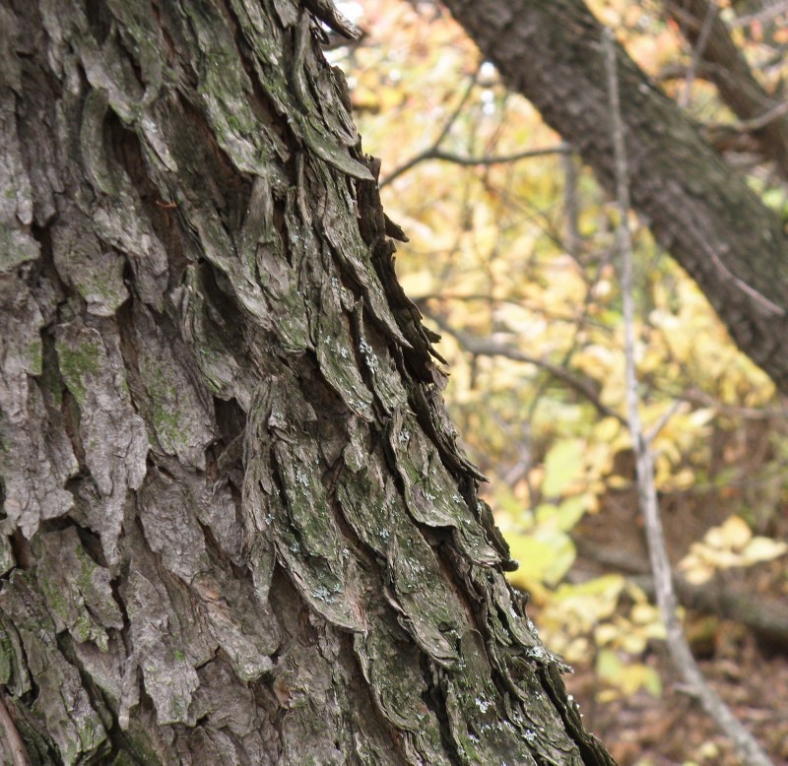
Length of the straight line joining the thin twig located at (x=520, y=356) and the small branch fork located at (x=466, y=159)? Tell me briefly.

roughly 0.30 m

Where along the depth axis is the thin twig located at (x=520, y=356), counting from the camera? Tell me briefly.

1.86 m, roughly.

